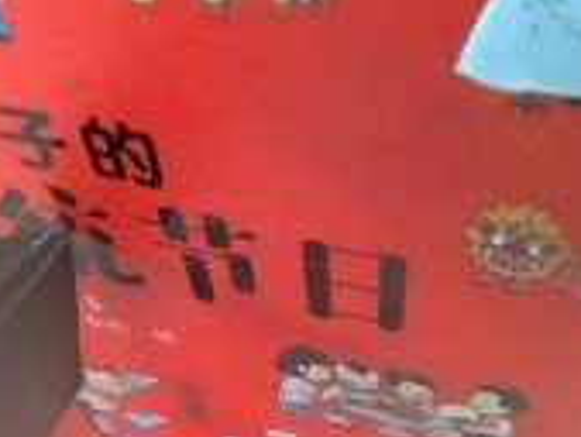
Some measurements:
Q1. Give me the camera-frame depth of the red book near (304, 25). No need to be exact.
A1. 6 centimeters

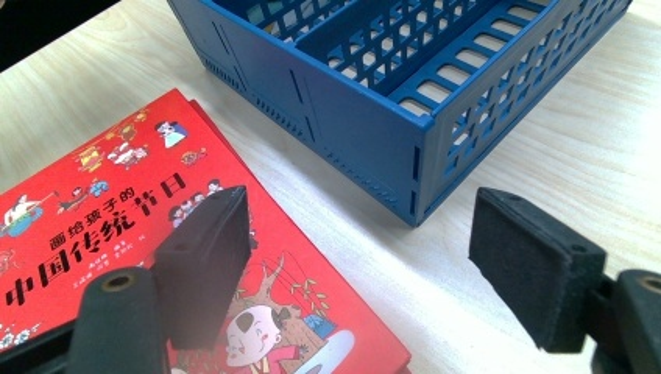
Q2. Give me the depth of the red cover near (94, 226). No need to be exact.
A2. 20 centimeters

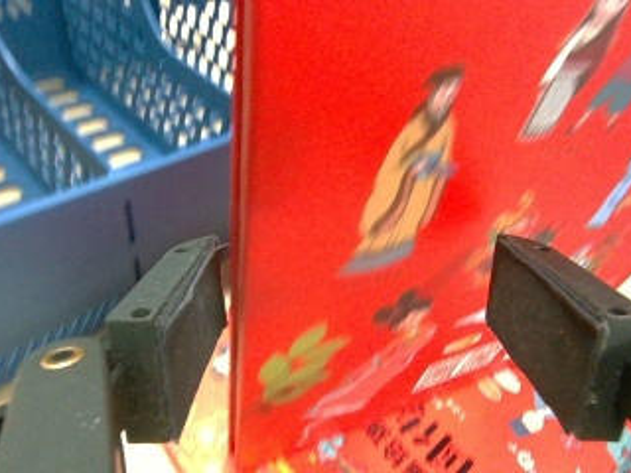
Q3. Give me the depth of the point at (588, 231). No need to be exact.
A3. 16 centimeters

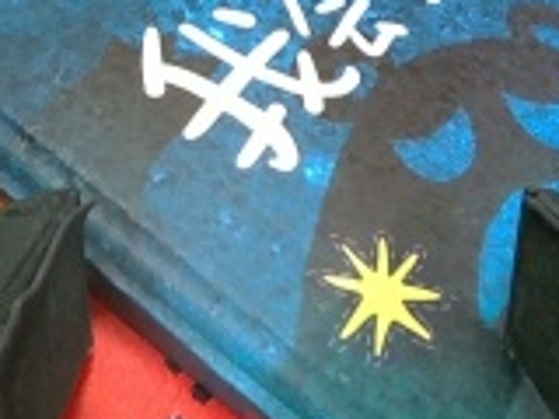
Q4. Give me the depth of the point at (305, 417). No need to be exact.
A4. 9 centimeters

